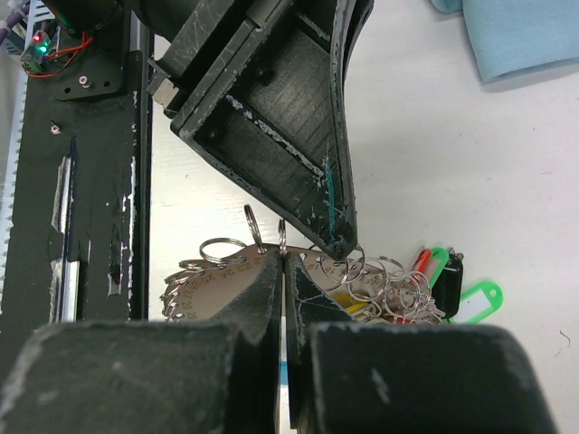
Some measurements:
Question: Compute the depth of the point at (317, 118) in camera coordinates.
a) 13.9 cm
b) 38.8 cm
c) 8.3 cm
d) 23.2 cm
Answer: a) 13.9 cm

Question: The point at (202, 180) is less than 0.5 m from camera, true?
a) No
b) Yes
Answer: b) Yes

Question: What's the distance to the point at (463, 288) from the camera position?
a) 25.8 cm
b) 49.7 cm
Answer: a) 25.8 cm

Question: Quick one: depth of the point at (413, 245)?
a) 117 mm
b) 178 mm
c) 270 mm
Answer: c) 270 mm

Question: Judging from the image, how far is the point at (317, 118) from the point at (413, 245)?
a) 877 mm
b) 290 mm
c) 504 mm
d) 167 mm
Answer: d) 167 mm

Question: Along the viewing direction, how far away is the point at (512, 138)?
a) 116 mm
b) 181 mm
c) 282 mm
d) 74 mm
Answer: c) 282 mm

